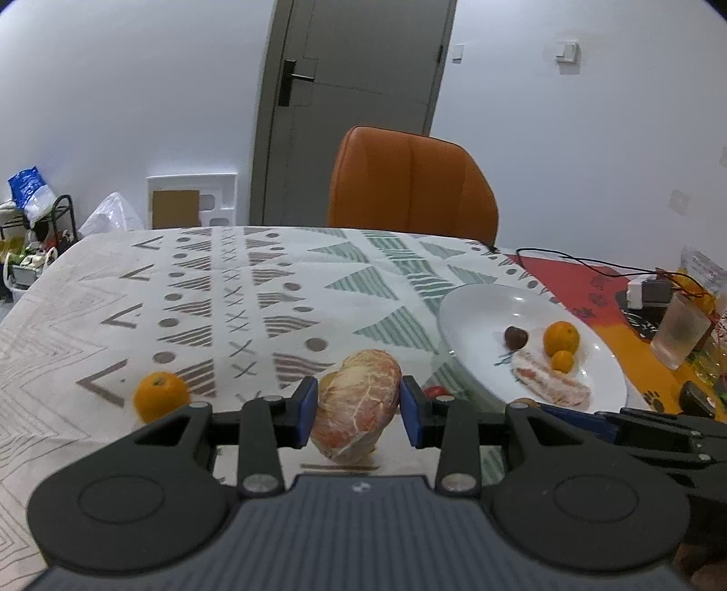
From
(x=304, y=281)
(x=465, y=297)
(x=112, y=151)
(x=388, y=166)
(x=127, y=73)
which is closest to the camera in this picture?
(x=465, y=297)

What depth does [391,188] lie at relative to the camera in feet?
2.482

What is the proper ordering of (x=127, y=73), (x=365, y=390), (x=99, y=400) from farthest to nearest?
(x=127, y=73), (x=99, y=400), (x=365, y=390)

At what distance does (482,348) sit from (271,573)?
0.303 m

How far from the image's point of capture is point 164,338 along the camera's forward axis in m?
0.244

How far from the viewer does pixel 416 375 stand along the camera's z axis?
0.270 meters

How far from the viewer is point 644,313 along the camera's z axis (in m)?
0.508

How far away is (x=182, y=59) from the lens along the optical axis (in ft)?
3.493

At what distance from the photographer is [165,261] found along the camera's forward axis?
0.352m

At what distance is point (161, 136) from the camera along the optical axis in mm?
1238

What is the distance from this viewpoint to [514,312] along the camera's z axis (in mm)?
352

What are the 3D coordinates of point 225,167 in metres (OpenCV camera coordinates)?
(-0.647, -0.649, 1.432)

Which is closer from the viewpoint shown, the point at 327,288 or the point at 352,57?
the point at 327,288

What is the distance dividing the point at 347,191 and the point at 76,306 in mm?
536

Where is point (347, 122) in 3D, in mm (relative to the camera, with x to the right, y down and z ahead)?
(-65, -886, 1489)

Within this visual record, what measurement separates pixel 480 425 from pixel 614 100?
3.565ft

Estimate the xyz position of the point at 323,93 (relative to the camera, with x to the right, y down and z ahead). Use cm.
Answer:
(-17.5, -99.5, 137.5)

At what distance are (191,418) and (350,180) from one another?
0.646 m

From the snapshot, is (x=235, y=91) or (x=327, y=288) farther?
(x=235, y=91)

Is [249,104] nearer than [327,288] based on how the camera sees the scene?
No

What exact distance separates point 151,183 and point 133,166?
140 millimetres

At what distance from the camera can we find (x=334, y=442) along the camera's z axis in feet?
0.376

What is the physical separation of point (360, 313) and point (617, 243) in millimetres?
842
